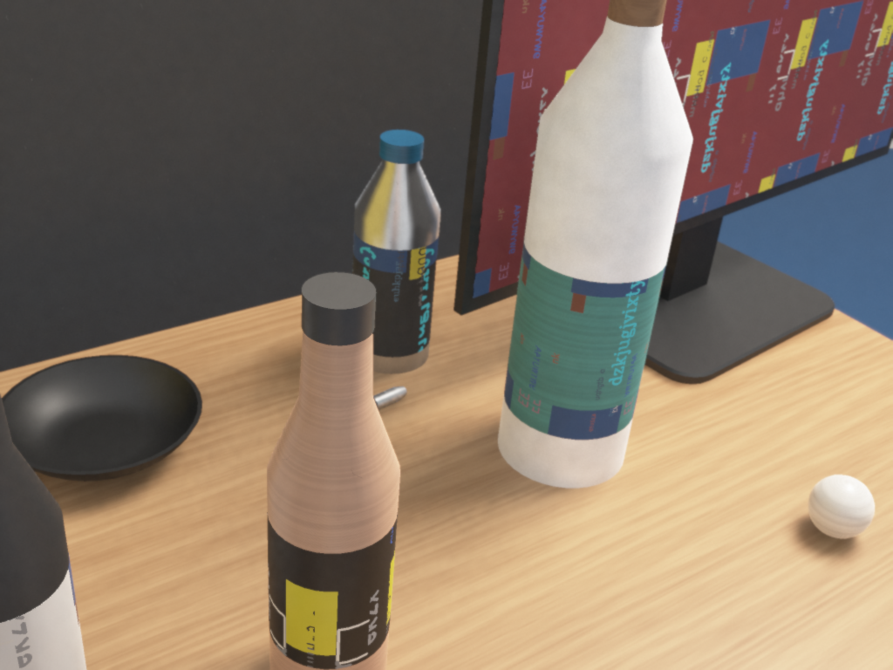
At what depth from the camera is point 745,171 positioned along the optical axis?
0.86m

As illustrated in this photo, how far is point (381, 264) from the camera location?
2.412 feet

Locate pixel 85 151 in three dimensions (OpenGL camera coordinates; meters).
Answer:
(-0.300, 0.153, -0.867)

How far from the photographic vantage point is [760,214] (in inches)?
105.25

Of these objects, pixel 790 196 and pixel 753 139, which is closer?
pixel 753 139

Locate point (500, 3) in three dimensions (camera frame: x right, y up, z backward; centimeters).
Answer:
(3.1, 18.9, -59.3)

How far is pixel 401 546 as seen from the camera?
629 millimetres

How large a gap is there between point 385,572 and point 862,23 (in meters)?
0.66

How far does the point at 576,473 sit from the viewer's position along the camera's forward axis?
2.234 ft

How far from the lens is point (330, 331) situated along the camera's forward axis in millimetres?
415

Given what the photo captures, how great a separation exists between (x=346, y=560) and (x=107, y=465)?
0.872ft

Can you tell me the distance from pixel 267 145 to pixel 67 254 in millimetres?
203

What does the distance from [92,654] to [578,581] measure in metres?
0.27

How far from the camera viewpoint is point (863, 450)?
0.75 meters

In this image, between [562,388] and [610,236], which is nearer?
[610,236]

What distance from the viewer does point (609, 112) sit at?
56.4 cm

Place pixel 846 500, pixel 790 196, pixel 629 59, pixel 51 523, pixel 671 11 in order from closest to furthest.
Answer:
pixel 51 523, pixel 629 59, pixel 846 500, pixel 671 11, pixel 790 196
